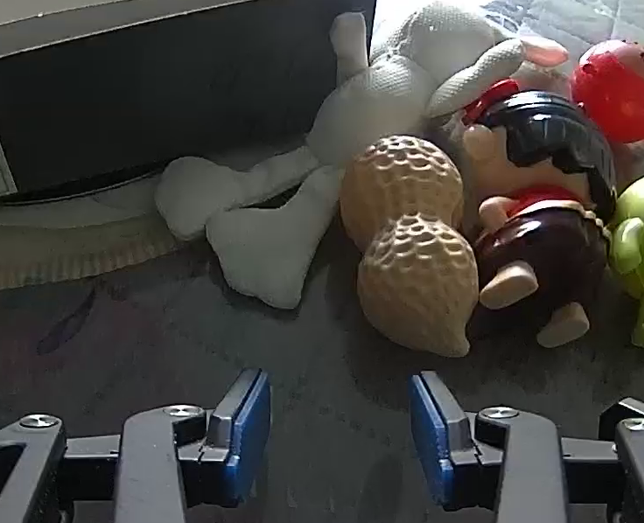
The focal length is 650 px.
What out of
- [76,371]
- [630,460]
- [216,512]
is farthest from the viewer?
[76,371]

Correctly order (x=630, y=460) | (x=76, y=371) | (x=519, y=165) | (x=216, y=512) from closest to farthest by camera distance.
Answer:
(x=630, y=460) → (x=216, y=512) → (x=76, y=371) → (x=519, y=165)

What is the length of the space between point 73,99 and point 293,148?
3.72 inches

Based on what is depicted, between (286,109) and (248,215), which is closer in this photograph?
(248,215)

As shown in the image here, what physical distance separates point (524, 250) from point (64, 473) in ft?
0.495

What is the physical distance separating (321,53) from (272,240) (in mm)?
75

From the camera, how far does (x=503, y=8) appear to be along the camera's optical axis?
362 millimetres

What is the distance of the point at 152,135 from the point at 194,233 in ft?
0.135

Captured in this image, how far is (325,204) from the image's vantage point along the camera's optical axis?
0.223m

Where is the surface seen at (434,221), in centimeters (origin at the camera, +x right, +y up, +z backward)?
(3.5, 1.2, -20.2)

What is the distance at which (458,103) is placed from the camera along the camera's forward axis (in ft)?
0.762

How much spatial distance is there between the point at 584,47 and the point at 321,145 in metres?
0.207

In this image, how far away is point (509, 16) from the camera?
357 mm

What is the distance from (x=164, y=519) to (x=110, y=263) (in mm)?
159

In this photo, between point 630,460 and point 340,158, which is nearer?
point 630,460

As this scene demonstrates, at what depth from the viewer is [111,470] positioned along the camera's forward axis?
9.5 cm

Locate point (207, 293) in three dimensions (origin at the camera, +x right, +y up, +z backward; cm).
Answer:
(-3.8, -1.1, -21.6)

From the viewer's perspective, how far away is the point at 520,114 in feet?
0.718

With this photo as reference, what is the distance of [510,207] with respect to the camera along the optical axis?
0.211 m

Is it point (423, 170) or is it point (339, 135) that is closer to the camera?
point (423, 170)

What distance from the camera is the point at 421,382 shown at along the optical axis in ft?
0.457

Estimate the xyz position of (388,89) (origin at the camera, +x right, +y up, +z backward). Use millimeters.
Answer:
(24, 63, -234)

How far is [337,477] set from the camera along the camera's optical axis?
0.593 ft
